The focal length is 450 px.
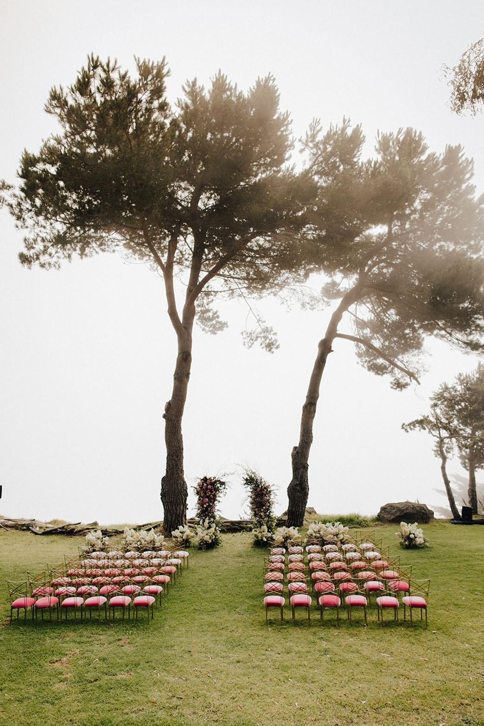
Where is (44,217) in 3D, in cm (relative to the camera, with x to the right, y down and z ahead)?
(-515, -381, 1177)

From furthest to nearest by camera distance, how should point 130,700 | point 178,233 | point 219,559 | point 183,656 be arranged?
1. point 178,233
2. point 219,559
3. point 183,656
4. point 130,700

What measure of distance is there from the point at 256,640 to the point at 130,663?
5.57ft

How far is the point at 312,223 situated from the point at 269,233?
1.25 m

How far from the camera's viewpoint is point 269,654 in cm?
573

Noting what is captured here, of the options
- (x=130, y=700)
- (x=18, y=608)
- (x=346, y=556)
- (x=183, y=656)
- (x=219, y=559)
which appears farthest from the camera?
(x=219, y=559)

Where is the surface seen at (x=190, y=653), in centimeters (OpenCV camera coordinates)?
(-66, 369, 578)

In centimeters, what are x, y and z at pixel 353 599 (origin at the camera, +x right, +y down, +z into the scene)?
(164, 348, 674)

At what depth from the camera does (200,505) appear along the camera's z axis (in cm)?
1257

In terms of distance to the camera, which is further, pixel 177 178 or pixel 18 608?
pixel 177 178

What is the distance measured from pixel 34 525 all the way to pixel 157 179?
11318mm

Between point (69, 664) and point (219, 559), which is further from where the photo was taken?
point (219, 559)

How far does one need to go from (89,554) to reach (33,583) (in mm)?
2172

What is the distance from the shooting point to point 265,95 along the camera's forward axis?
486 inches

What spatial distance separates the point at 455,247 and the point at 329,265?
496cm

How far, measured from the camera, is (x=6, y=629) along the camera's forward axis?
645 cm

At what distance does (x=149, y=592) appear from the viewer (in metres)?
7.39

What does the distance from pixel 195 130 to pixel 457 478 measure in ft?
144

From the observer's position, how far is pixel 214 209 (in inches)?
500

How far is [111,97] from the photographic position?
10.9 metres

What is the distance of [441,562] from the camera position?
9864 mm

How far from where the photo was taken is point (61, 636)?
6285 mm

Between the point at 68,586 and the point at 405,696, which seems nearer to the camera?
the point at 405,696
